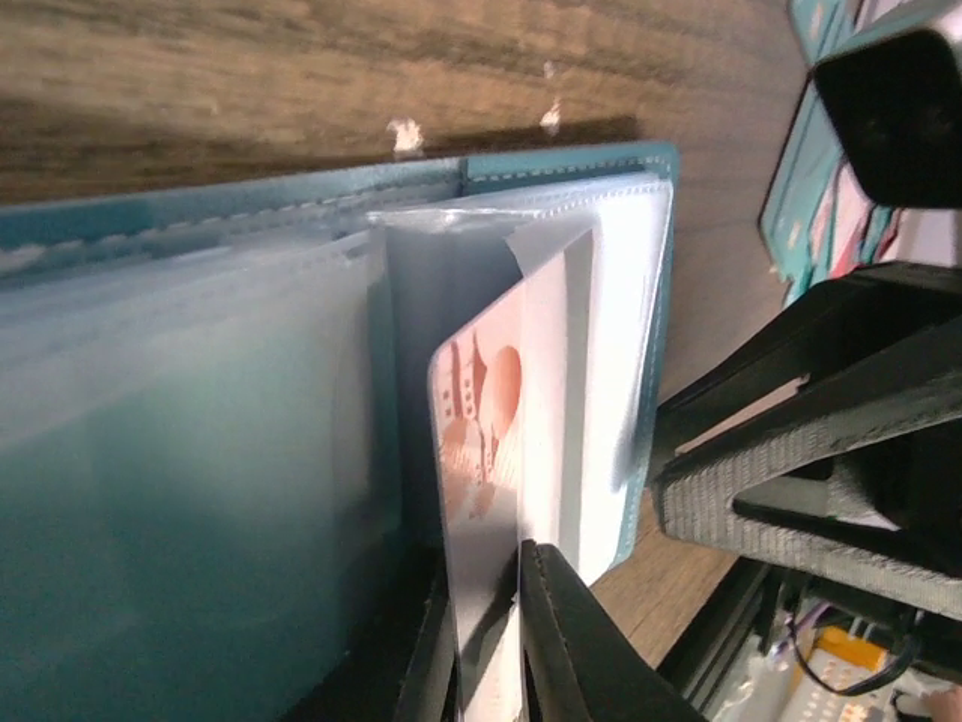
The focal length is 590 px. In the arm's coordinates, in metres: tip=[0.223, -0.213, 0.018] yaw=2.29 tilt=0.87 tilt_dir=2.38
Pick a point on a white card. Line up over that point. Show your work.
White card: at (504, 406)
Where the gripper would land: (490, 581)
Offset right in the picture ~ 0.004 m
Offset up in the picture ~ 0.030 m
Picture right, in the arm's axes = (cos(yaw), sin(yaw)) = (cos(2.29), sin(2.29)) = (-0.659, 0.752)
Picture up, in the arm's axes = (-sin(yaw), cos(yaw)) = (-0.752, -0.659)
Move = offset right * picture right + offset up * picture up = 0.004 * (-0.659, 0.752) + 0.030 * (-0.752, -0.659) = (-0.025, -0.017) m
New position = tip + move = (0.223, -0.213) + (-0.025, -0.017) = (0.198, -0.230) m
Length of the move = sqrt((-0.025)**2 + (-0.017)**2) = 0.030 m
Lined up before moving (within 0.02 m)? 0.030 >= 0.02, so no
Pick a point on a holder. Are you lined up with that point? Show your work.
Holder: at (181, 497)
Where the gripper would land: (490, 581)
Offset right in the picture ~ -0.038 m
Offset up in the picture ~ 0.031 m
Picture right, in the arm's axes = (cos(yaw), sin(yaw)) = (cos(2.29), sin(2.29)) = (-0.659, 0.752)
Picture up, in the arm's axes = (-sin(yaw), cos(yaw)) = (-0.752, -0.659)
Move = offset right * picture right + offset up * picture up = -0.038 * (-0.659, 0.752) + 0.031 * (-0.752, -0.659) = (0.002, -0.049) m
New position = tip + move = (0.223, -0.213) + (0.002, -0.049) = (0.225, -0.262) m
Length of the move = sqrt(0.002**2 + (-0.049)**2) = 0.049 m
Lined up (within 0.02 m)? 0.049 >= 0.02, so no
